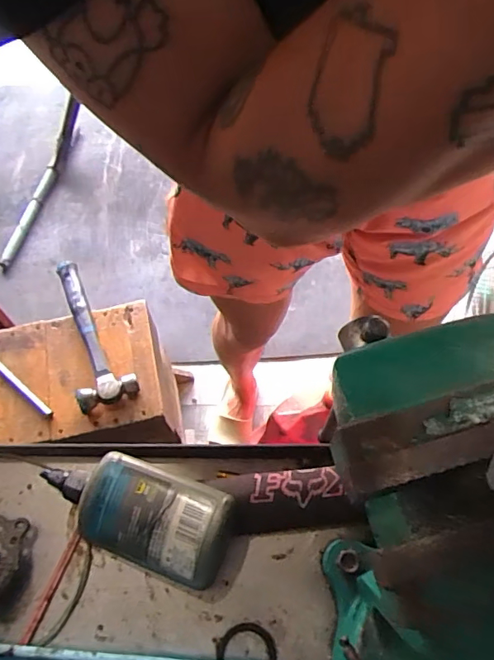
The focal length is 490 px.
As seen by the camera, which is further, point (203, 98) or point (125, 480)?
point (125, 480)

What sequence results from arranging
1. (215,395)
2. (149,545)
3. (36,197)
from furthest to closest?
1. (36,197)
2. (215,395)
3. (149,545)

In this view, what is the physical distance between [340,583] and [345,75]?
0.299 m

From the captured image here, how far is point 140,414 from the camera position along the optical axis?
88.9cm

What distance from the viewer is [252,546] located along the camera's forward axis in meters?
0.347

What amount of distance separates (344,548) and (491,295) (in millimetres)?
813

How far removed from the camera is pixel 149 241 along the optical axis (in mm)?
1641

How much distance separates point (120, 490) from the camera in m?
0.331

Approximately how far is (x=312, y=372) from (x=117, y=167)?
1.111 meters

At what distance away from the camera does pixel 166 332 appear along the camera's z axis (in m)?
1.398

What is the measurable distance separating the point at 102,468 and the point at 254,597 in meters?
0.135

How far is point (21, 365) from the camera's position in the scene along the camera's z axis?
0.898m

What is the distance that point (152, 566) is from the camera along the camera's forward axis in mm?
321

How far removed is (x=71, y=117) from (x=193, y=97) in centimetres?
201.8

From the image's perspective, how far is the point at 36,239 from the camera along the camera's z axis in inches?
65.83

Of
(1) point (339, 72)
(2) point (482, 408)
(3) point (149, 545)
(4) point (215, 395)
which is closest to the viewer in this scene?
(1) point (339, 72)

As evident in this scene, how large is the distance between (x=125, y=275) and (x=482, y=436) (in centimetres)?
146.2

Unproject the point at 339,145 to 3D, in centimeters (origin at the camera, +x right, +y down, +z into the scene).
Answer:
(3.0, -5.9, 15.8)

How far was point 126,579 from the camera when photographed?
1.108 ft

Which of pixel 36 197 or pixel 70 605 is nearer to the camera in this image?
pixel 70 605

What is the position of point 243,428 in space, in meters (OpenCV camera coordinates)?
(-0.009, 0.246, 1.229)

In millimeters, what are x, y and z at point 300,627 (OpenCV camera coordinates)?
(35, 194, 322)

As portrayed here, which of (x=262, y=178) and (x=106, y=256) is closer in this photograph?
(x=262, y=178)
